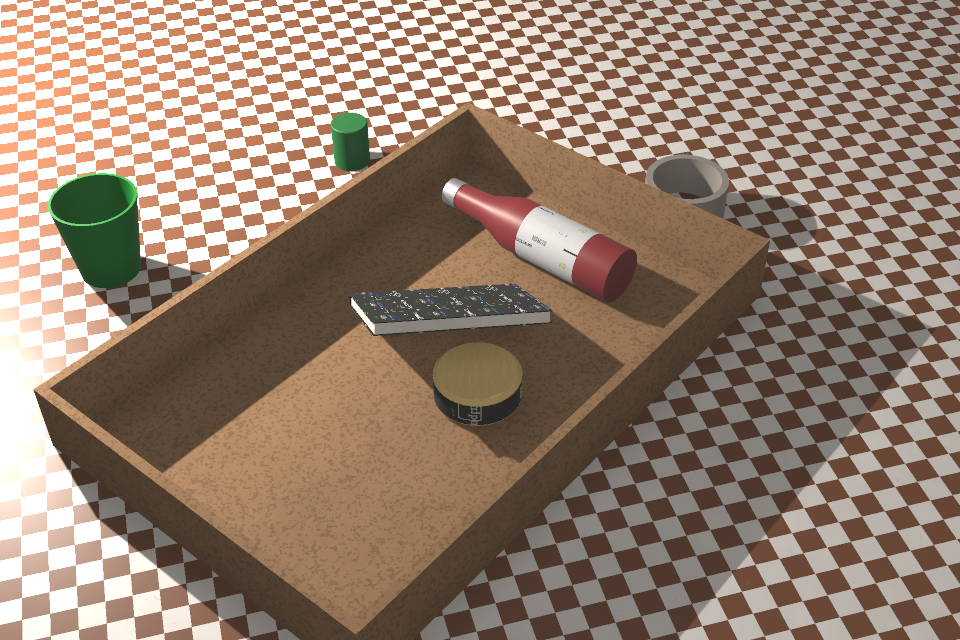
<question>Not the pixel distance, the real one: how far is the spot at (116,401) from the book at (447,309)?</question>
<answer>Roughly 0.33 m.</answer>
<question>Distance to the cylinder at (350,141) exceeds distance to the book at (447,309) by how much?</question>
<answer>Roughly 0.25 m.</answer>
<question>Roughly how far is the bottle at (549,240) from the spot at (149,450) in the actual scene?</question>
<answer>Roughly 0.45 m.</answer>
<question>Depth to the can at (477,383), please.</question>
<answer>Roughly 1.18 m.</answer>
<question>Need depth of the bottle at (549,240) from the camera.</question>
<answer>Roughly 1.31 m.</answer>
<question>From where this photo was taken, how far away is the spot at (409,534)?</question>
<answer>Roughly 1.10 m.</answer>
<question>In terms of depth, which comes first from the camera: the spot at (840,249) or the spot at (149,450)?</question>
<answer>The spot at (149,450).</answer>
